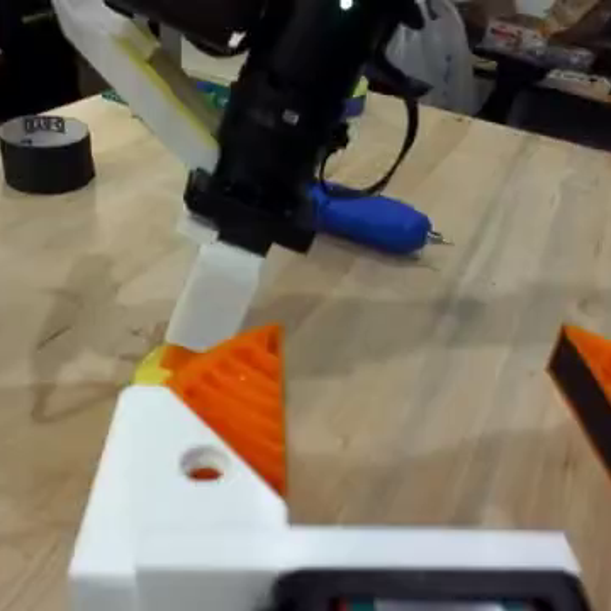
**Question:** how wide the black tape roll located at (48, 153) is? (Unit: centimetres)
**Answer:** 8.1 centimetres

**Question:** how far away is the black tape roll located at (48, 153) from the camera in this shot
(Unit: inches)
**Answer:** 22.7 inches

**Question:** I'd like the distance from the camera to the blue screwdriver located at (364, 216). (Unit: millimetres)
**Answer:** 559 millimetres

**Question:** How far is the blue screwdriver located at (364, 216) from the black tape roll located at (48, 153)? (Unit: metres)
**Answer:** 0.298 metres

